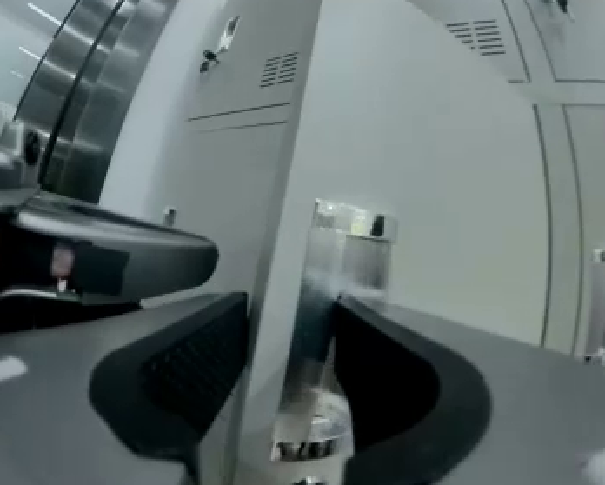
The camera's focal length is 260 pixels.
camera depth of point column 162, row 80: 43 centimeters
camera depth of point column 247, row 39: 40 centimeters
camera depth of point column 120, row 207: 42 centimeters
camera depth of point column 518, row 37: 19 centimeters
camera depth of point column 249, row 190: 35 centimeters
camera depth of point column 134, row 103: 39 centimeters
